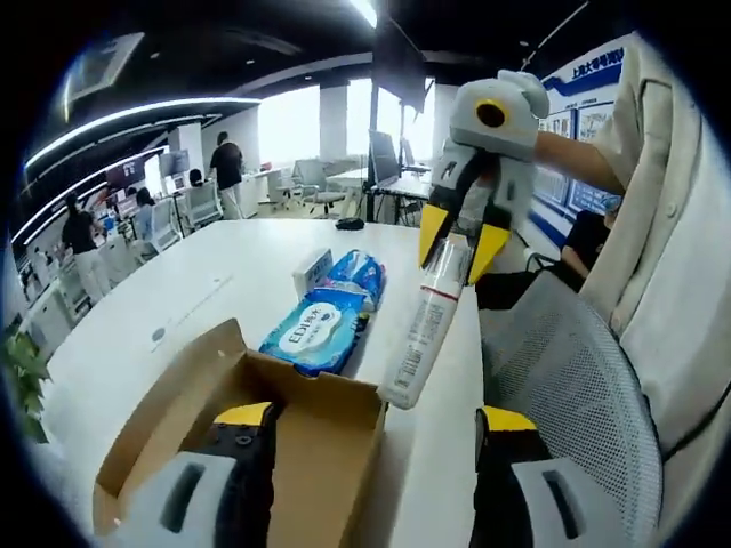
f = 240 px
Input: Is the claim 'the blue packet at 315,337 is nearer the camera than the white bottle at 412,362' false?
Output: yes
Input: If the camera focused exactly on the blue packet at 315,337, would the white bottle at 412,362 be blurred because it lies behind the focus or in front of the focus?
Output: in front of the focus
